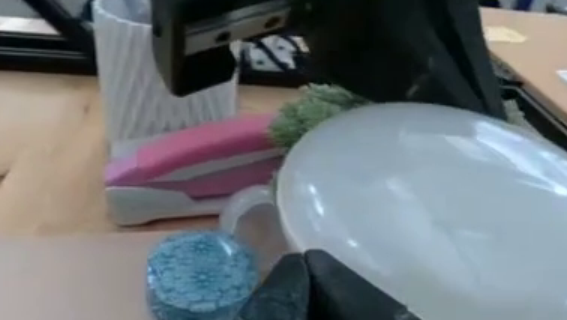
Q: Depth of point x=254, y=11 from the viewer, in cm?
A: 17.2
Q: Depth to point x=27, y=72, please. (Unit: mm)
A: 539
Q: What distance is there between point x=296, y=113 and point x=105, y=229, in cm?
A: 16.2
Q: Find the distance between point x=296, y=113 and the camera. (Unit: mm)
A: 295
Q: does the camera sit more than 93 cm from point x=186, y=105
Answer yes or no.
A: no
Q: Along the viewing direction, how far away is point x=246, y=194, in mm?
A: 318
